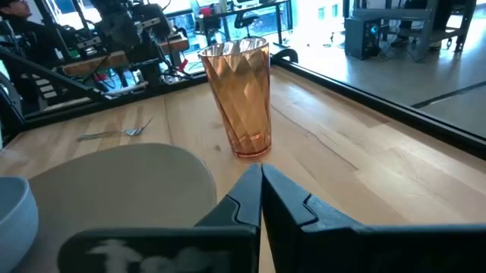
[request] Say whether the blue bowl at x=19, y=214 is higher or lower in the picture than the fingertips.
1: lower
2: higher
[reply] 1
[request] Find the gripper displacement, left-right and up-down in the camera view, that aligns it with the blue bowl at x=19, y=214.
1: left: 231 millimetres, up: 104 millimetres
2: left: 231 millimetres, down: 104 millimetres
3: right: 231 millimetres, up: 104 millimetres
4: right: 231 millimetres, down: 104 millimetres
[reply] 2
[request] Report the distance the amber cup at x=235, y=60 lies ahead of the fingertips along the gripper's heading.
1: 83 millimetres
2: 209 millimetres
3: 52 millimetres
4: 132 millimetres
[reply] 2
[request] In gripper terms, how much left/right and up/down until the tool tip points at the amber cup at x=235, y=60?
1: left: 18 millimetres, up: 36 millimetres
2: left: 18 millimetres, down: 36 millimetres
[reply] 1
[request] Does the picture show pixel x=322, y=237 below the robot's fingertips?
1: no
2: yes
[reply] 2
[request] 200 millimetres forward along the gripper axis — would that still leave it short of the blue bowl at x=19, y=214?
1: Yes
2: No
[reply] 2
